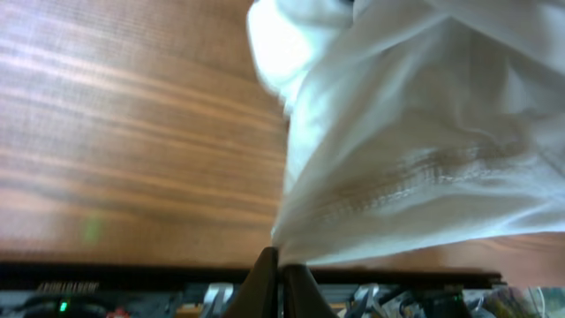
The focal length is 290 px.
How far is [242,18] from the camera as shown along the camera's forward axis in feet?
0.43

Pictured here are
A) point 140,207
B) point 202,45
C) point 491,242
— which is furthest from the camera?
point 491,242

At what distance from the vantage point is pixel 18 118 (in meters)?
0.15

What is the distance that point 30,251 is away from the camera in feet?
0.80

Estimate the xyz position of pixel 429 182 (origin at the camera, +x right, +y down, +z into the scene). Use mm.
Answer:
(83, 13, 162)

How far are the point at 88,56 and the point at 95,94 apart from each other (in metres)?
0.02

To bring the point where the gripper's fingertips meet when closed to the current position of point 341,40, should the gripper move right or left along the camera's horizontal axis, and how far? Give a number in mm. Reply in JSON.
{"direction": "right", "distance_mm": 28}

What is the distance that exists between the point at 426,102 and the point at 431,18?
4.3 cm

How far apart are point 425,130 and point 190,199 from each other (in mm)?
171

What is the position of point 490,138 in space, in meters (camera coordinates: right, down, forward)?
(0.132, -0.014, 0.181)

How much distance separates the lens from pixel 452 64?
0.496 feet

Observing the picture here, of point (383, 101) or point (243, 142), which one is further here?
point (243, 142)

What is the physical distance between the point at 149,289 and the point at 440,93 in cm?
28.8

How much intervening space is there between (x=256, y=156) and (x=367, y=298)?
1.013 feet

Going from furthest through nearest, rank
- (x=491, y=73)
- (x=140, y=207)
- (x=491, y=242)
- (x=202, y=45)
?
(x=491, y=242) > (x=140, y=207) > (x=491, y=73) > (x=202, y=45)

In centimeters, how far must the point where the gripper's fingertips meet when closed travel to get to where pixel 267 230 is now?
18.1

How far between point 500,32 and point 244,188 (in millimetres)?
183

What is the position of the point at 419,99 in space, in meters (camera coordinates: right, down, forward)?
(0.074, -0.033, 0.155)

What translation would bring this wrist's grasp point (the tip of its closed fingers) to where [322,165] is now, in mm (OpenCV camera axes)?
(21, -31, 54)

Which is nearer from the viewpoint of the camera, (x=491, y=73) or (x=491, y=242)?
(x=491, y=73)

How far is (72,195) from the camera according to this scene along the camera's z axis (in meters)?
0.20

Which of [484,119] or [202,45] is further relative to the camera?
[484,119]

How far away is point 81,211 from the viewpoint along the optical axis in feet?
0.70

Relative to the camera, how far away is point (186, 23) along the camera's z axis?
0.13 metres

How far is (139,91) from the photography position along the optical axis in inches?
5.93

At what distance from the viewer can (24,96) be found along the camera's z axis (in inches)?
5.64

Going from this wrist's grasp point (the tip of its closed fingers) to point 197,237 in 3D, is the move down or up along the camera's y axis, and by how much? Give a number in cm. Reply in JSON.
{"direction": "down", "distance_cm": 3.8}
